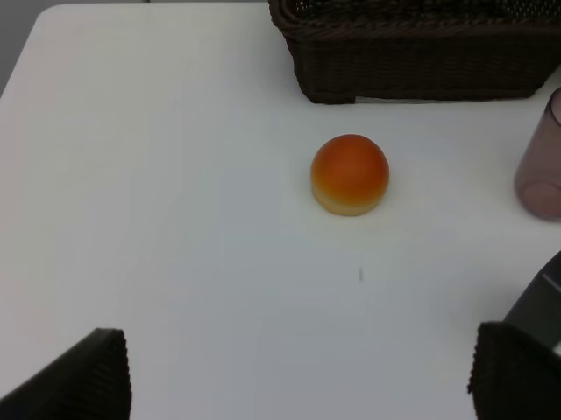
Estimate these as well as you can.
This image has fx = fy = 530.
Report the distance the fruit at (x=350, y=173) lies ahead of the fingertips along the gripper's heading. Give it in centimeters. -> 30.0
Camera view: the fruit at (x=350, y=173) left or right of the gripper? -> right
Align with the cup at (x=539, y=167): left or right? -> right
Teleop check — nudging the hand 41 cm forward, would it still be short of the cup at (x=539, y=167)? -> No
